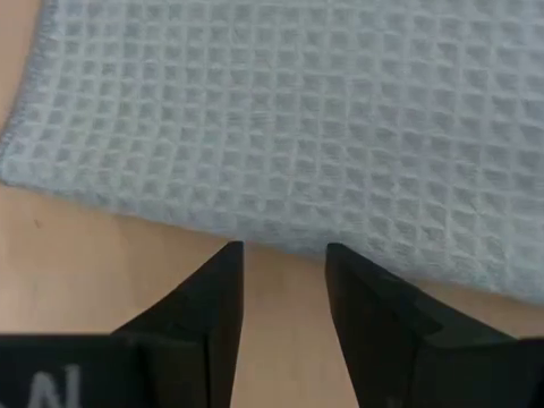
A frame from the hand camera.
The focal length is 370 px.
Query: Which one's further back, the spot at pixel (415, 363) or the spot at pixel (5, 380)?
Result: The spot at pixel (415, 363).
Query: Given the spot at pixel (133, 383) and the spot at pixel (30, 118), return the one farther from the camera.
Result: The spot at pixel (30, 118).
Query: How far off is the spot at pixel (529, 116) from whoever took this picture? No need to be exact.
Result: 10 cm.
